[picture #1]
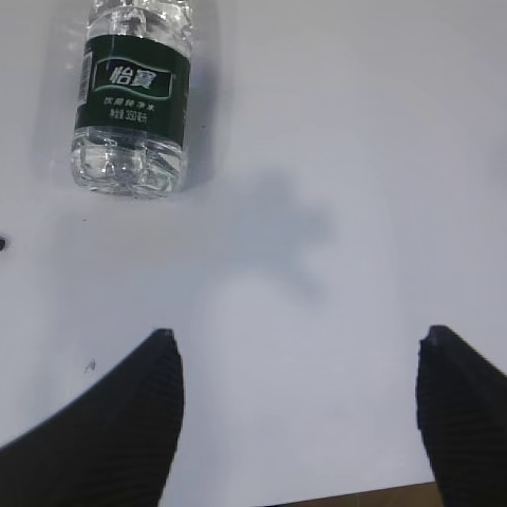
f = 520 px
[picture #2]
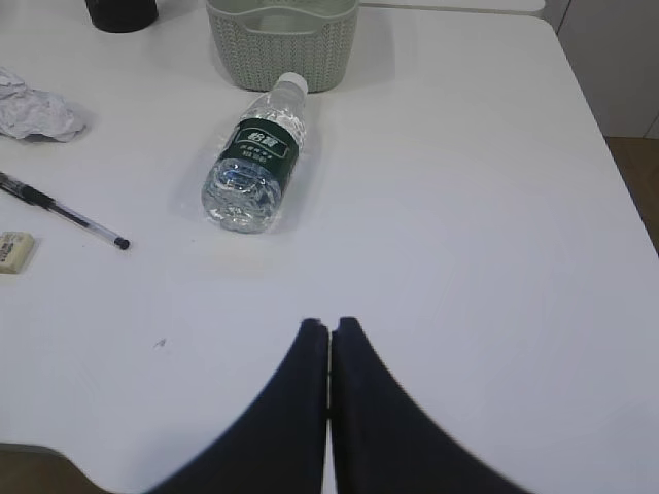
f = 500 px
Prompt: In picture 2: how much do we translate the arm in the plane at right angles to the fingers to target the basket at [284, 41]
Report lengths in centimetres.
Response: left by 3.3, then up by 3.4

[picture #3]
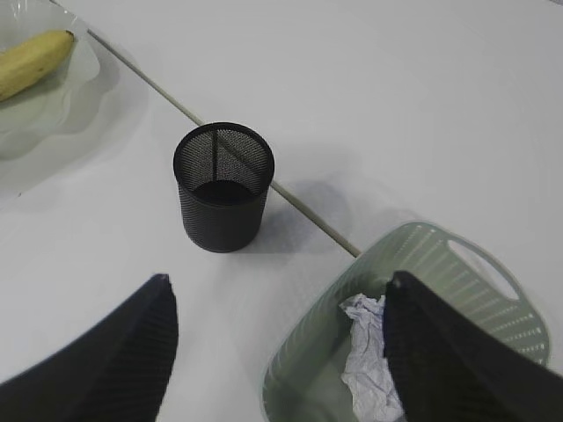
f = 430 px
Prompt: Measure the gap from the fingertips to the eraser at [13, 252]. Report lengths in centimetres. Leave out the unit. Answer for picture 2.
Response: 36.0

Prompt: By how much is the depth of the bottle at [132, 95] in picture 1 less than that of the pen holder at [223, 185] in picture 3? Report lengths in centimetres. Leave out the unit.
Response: 15.5

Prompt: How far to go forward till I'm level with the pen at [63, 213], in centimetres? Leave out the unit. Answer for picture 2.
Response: 29.9

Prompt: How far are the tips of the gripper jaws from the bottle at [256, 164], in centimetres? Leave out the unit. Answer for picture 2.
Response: 29.4

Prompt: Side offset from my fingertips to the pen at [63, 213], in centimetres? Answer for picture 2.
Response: left by 21.5

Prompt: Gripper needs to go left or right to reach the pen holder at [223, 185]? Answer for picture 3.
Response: left

